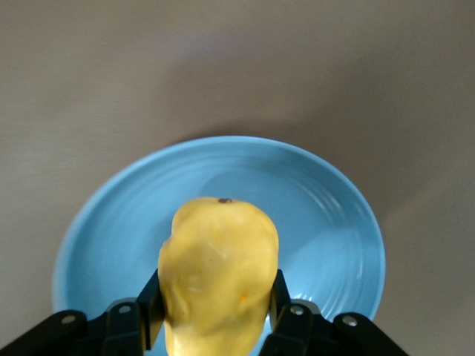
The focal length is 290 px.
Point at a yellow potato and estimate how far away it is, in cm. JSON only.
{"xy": [218, 256], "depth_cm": 12.8}
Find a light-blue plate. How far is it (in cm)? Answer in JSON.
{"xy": [332, 263], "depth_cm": 19.6}
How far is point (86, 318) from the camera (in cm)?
11.1
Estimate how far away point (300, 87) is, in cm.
17.1
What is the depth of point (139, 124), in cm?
16.6
